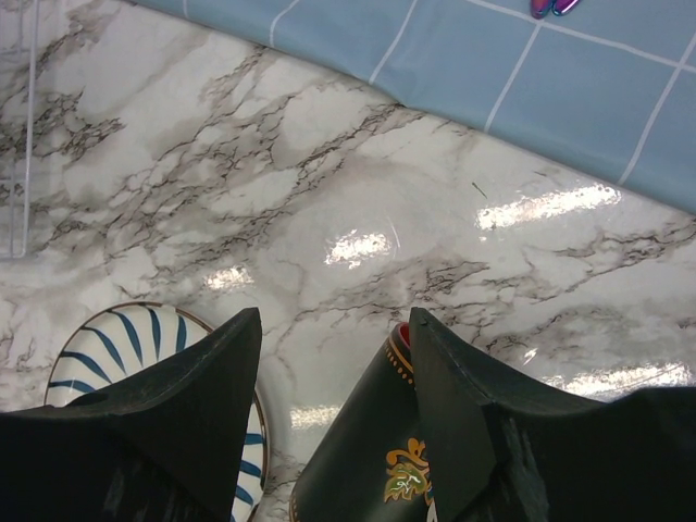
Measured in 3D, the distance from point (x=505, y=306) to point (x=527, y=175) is 8cm.
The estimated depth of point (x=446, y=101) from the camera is 27cm.
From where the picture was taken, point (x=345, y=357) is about 29cm away.
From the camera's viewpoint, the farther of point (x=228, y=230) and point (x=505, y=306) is point (x=228, y=230).
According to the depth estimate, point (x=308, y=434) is 30cm from the camera.
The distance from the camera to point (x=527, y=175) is 26cm.
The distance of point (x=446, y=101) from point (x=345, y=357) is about 18cm.
